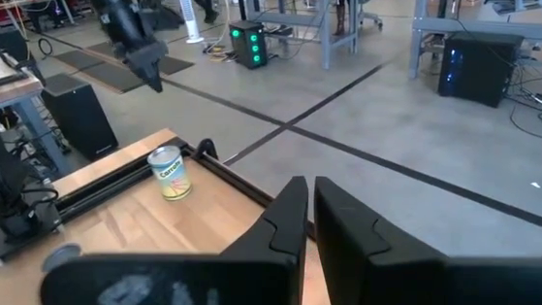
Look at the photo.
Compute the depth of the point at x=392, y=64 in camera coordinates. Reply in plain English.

The depth is 11.5 feet.

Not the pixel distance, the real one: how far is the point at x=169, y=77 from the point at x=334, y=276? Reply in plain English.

Roughly 14.2 feet in a straight line.

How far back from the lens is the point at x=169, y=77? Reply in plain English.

13.4 feet, roughly.

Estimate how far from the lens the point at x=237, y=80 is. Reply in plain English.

12.1 feet or so.

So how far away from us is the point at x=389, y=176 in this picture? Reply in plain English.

Its depth is about 6.5 feet.

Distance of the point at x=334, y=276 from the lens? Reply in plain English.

0.3 feet or so.

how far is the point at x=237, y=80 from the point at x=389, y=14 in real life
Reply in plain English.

10.7 feet or so.

